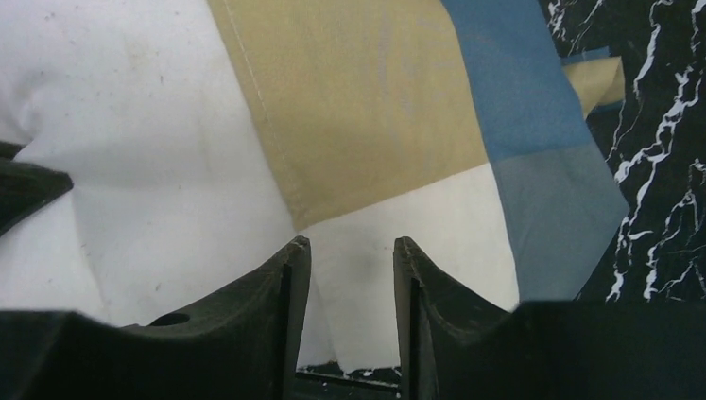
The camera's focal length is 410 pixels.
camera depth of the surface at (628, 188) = 0.368 m
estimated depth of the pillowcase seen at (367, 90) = 0.190 m
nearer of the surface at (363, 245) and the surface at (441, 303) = the surface at (441, 303)
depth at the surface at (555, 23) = 0.341 m
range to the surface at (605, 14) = 0.339 m
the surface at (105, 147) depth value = 0.189 m
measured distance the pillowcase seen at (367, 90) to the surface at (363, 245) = 0.074 m
